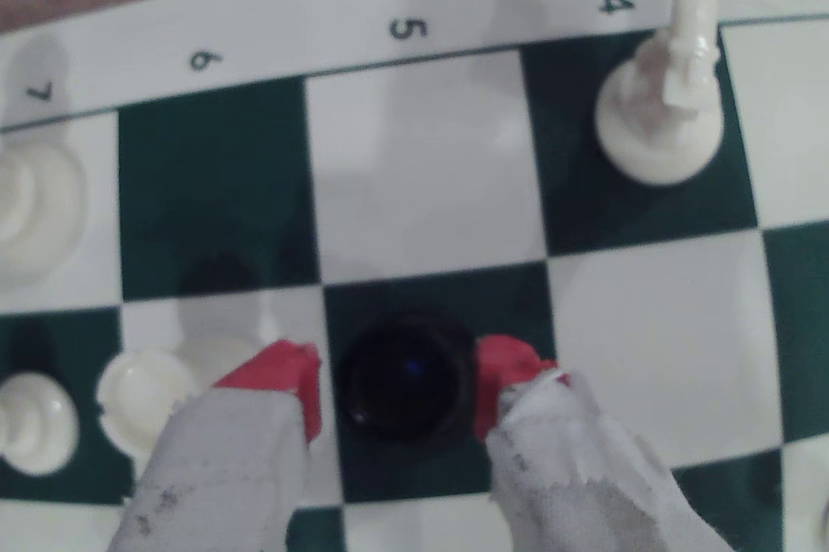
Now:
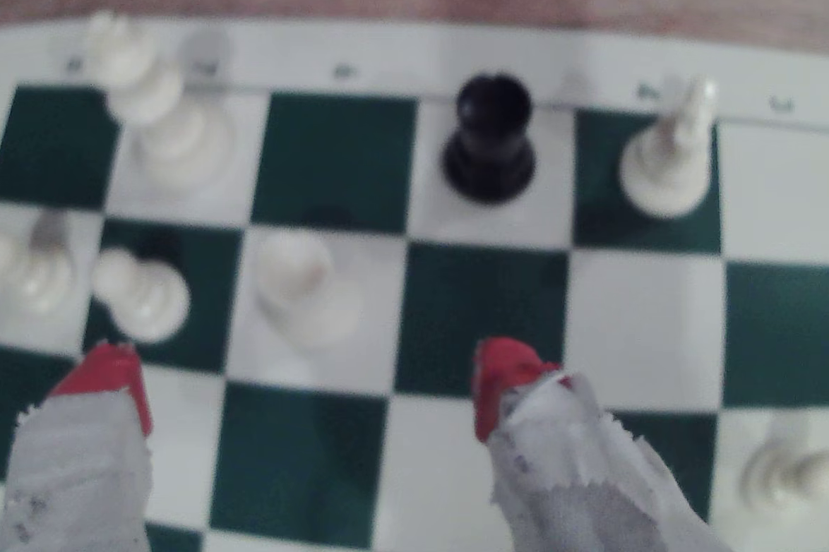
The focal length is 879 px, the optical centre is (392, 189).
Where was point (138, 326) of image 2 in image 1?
[25, 460]
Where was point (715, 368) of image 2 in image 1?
[770, 389]
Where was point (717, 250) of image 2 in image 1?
[750, 218]
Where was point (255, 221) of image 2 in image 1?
[127, 296]
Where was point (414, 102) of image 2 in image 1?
[299, 82]
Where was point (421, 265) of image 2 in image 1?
[345, 321]
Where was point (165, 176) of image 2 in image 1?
[11, 257]
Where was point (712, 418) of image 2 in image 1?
[775, 456]
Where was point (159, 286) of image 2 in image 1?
[34, 404]
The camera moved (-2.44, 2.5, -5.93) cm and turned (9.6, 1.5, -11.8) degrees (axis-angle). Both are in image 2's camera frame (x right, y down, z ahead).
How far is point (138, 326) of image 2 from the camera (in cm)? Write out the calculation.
Match in image 1: (25, 460)
Lens distortion: too large to triangulate
Depth by eye ≈ 19.0 cm
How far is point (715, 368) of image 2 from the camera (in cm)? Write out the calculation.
Match in image 1: (770, 389)
Lens distortion: too large to triangulate
Depth by eye ≈ 18.5 cm
